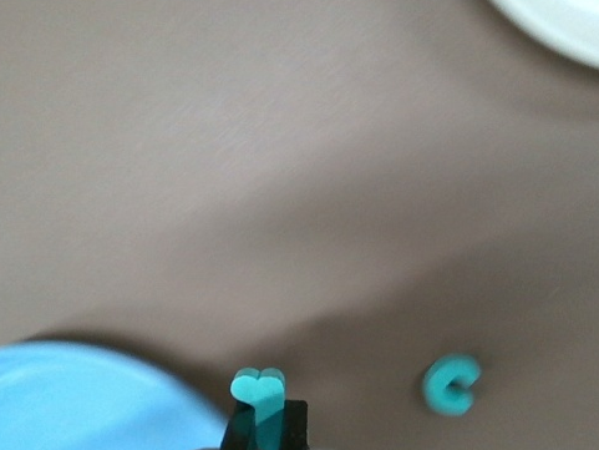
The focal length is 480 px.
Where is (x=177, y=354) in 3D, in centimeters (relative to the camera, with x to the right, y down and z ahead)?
(-5.8, 6.2, 22.6)

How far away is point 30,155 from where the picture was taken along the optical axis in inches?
8.55

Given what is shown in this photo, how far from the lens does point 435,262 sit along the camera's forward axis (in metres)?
0.217

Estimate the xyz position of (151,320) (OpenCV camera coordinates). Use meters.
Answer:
(-0.070, 0.045, 0.225)

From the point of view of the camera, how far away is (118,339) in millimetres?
226

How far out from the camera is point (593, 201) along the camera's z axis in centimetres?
21.2

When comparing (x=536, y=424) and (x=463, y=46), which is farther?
(x=536, y=424)

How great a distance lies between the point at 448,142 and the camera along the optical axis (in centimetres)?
21.1

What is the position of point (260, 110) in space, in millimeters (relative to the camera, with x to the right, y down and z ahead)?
(-17, -50, 212)

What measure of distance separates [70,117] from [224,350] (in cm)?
12.6

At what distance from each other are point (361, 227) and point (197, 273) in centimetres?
7.8

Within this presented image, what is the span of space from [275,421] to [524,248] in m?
0.137

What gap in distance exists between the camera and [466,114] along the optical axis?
209mm

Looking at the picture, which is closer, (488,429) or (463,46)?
(463,46)

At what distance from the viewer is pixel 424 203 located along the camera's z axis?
8.43 inches

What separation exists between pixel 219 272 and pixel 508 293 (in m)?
0.132

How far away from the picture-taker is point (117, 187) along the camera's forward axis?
0.714 feet

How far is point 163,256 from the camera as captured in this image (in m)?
0.221

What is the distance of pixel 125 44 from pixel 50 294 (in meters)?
0.119

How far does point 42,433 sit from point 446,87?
0.808 feet

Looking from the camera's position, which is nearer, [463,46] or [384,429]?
[463,46]
